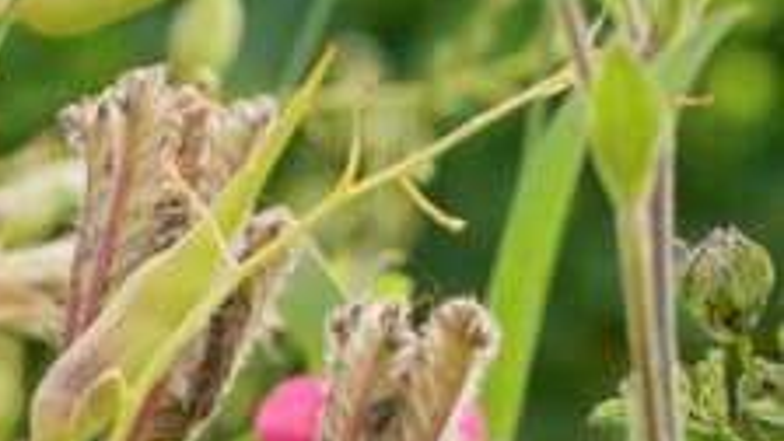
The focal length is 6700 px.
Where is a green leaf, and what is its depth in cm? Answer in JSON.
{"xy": [530, 260], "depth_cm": 89.0}
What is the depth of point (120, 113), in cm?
78.2
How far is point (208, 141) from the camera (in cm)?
78.9
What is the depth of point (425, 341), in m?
0.755
